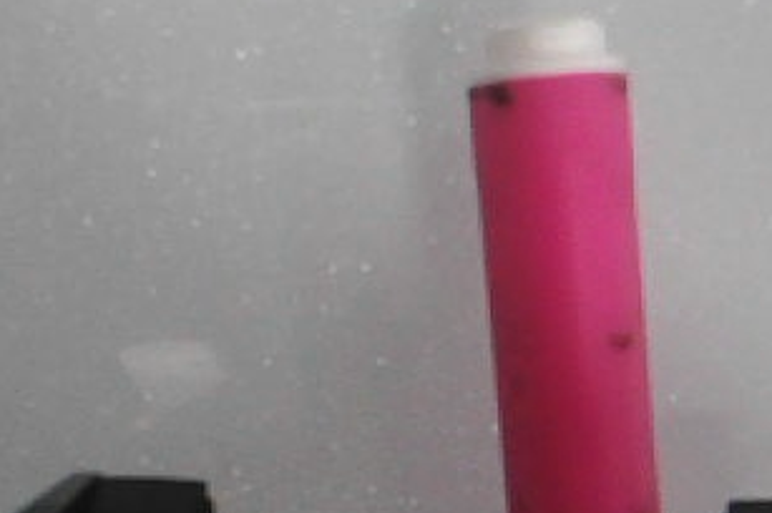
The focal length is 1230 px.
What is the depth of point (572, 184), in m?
0.11
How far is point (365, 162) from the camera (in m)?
0.13
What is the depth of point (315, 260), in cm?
12.8
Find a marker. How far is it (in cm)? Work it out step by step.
Pixel: (554, 134)
Endpoints: (508, 496), (658, 483)
Apparent size = √((658 − 508)² + (496 − 483)²) = 151 px
True size ≈ 1.4 cm
Depth = focal length × true size / apparent size = 1230 × 1.4 / 151 = 11.4 cm
